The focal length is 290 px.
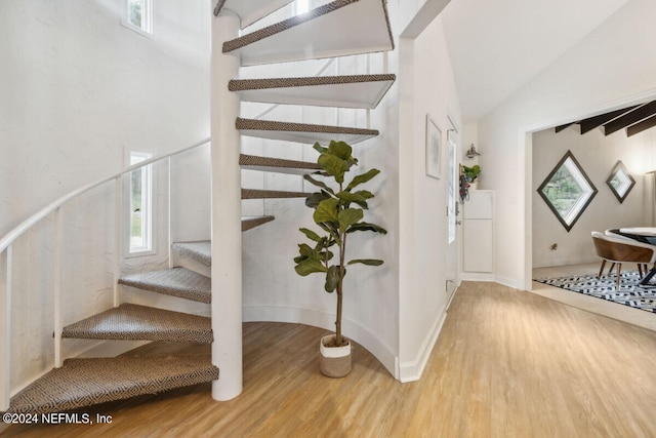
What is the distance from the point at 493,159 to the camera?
453cm

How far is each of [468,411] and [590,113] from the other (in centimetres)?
354

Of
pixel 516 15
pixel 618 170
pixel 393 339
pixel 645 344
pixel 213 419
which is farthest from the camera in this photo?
pixel 618 170

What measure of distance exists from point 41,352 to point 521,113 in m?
5.51

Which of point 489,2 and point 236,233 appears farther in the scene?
point 489,2

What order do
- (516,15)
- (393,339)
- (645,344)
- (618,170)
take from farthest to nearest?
(618,170), (516,15), (645,344), (393,339)

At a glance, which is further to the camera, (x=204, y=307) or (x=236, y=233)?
(x=204, y=307)

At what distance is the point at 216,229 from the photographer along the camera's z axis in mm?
1649

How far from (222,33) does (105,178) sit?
120cm

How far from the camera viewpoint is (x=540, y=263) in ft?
17.6

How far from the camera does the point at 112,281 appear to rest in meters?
2.20

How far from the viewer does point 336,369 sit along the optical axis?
6.21ft

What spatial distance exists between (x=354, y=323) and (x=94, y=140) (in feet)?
8.06

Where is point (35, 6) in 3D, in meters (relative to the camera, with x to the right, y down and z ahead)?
(-1.78, -1.29, 1.73)

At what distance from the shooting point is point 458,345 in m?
2.38

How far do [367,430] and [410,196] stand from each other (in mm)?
1348

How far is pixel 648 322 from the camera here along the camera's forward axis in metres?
2.79

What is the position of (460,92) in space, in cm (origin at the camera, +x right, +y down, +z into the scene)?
(186, -177, 400)

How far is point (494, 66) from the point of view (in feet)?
11.6

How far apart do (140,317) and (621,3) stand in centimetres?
523

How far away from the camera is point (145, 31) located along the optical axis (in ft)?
8.05

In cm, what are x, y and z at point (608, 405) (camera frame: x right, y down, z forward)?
(160, 106, 163)
